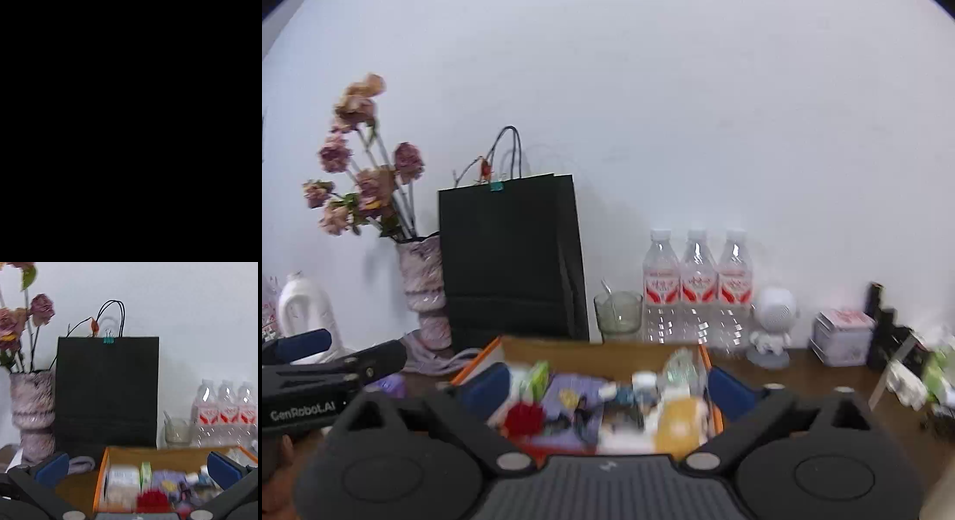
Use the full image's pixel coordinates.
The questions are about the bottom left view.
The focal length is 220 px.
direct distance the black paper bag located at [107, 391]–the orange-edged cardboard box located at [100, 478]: 21.9 centimeters
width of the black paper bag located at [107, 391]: 24.6 centimeters
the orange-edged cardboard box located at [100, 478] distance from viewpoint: 35.0 centimeters
